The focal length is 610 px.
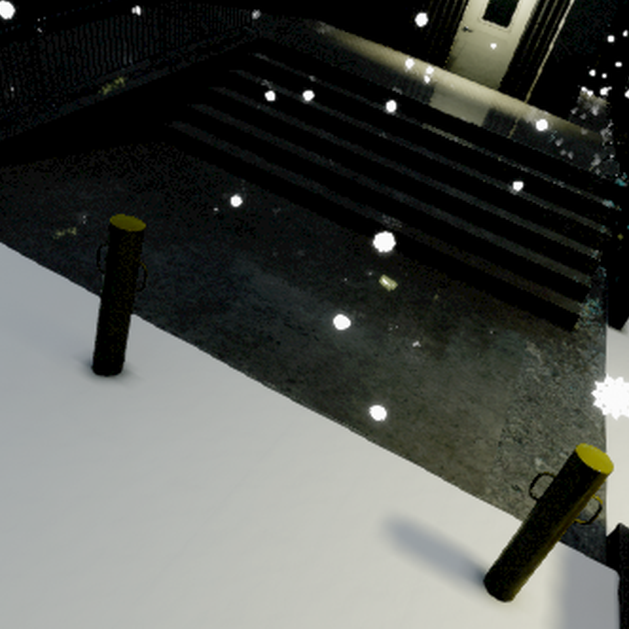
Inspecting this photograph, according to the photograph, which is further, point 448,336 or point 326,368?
point 448,336

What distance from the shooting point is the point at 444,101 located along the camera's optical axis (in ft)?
35.9

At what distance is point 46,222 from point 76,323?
6.11ft

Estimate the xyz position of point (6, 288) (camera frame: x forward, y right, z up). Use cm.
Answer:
(489, -242, 18)

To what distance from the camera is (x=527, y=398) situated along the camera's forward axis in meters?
5.97

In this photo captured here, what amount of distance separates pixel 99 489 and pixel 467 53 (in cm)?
1509

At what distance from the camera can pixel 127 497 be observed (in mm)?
3493

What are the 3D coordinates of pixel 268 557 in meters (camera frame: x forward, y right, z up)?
(3.40, -0.26, -1.40)

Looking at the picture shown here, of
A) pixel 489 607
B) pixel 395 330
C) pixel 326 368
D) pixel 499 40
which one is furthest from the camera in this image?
pixel 499 40

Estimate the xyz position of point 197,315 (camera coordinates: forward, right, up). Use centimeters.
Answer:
(550, -104, -3)

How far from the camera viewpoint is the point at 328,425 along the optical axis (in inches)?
181

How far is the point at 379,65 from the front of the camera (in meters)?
12.5

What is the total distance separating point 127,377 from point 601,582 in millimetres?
3601

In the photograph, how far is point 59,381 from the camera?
13.6ft

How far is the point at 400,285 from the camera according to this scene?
7396 mm

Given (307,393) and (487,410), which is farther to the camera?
(487,410)

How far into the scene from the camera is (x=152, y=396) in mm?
4290

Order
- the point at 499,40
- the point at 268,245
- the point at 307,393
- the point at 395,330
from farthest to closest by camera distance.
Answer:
1. the point at 499,40
2. the point at 268,245
3. the point at 395,330
4. the point at 307,393

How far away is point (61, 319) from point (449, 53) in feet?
45.6

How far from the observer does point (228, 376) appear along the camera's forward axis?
4762 mm

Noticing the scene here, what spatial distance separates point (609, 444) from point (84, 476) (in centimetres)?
486

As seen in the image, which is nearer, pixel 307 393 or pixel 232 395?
pixel 232 395

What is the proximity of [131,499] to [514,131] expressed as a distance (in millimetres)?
9309
